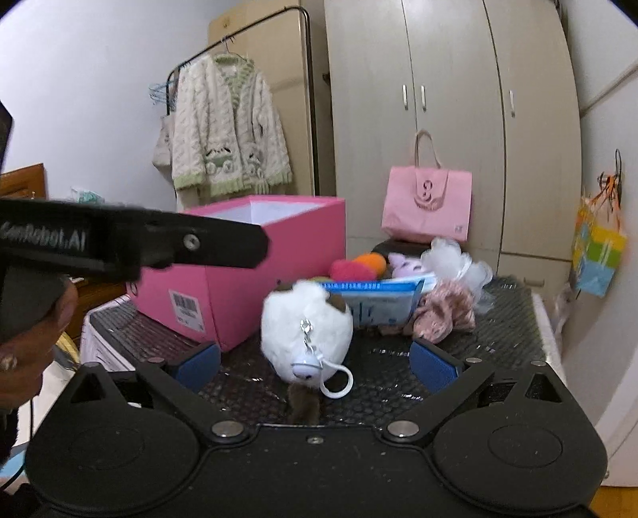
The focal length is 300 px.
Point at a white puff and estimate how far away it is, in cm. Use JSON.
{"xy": [284, 308], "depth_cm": 22.0}
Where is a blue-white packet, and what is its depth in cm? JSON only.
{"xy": [375, 303], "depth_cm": 26.2}
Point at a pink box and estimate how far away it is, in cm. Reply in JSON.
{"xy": [202, 303], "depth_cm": 25.8}
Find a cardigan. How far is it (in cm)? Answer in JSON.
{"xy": [229, 142], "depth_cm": 107.9}
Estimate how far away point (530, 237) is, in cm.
92.4
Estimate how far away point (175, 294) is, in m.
0.281
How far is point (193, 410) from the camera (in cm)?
6.3
